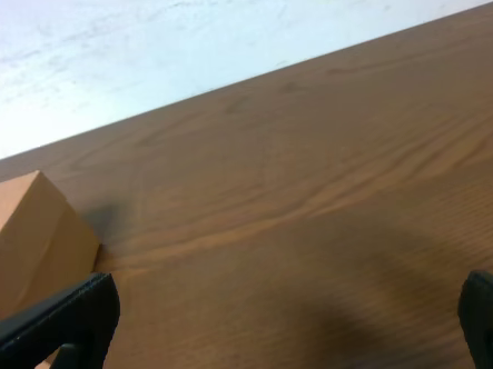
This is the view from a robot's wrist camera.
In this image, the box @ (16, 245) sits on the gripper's left.
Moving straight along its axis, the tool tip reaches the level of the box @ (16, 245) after 14.3 cm.
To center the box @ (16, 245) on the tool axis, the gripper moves 20.0 cm to the left and 9.1 cm down.
